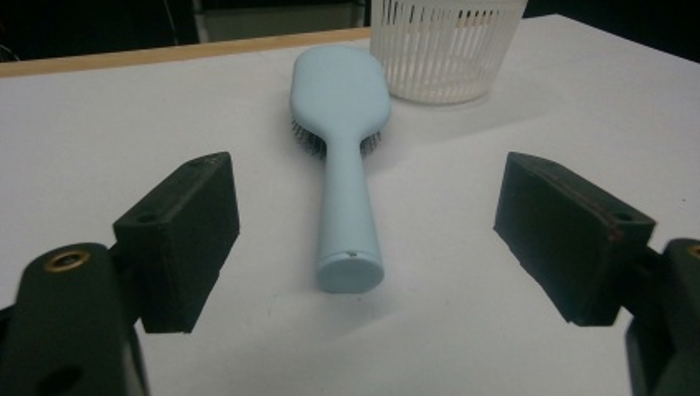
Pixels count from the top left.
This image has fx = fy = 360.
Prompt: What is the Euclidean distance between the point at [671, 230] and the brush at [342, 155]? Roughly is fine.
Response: 21 centimeters

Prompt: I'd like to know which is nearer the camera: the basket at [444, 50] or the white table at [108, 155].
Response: the white table

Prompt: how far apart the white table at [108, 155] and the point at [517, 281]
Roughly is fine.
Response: 27 centimeters

